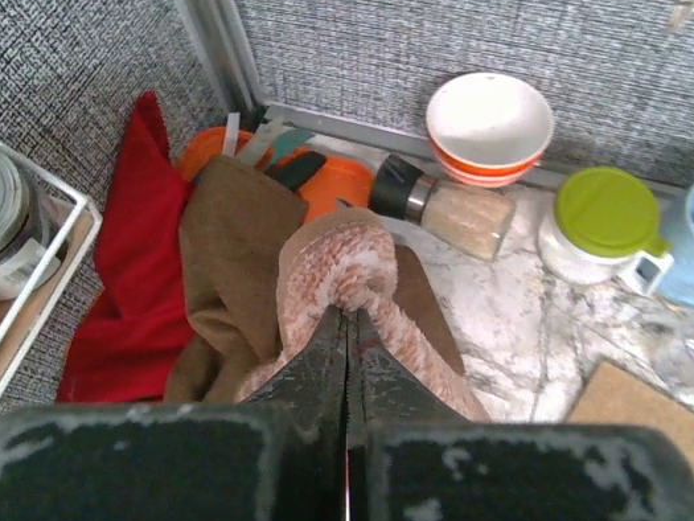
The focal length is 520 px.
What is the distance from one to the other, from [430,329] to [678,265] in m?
0.21

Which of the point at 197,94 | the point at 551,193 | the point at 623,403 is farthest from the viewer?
the point at 197,94

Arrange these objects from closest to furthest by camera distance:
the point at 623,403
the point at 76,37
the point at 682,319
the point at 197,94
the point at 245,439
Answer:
the point at 245,439 → the point at 76,37 → the point at 623,403 → the point at 682,319 → the point at 197,94

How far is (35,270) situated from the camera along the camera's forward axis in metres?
0.27

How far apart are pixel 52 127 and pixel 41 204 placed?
0.17 meters

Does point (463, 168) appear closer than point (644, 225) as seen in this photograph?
No

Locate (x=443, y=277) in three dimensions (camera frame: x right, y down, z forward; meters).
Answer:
(0.093, 0.016, 0.498)

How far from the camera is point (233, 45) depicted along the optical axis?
1.823ft

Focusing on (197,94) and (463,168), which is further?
(197,94)

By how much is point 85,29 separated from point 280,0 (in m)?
0.20

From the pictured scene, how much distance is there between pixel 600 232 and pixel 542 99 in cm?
14.6

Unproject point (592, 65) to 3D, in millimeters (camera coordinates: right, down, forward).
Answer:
(223, -177, 460)

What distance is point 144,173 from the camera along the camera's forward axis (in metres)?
0.49

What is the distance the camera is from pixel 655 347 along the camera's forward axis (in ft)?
1.48

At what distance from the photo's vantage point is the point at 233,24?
538 millimetres

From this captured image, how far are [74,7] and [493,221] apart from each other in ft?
1.23

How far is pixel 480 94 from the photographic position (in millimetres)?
506

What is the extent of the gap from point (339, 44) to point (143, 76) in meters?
0.20

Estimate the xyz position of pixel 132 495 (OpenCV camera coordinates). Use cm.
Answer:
(-1.3, 1.4, 3.1)

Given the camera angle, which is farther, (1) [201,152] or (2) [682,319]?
(1) [201,152]

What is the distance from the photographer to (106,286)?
1.565ft

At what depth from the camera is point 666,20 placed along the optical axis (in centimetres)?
40.4

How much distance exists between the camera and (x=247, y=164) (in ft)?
1.82
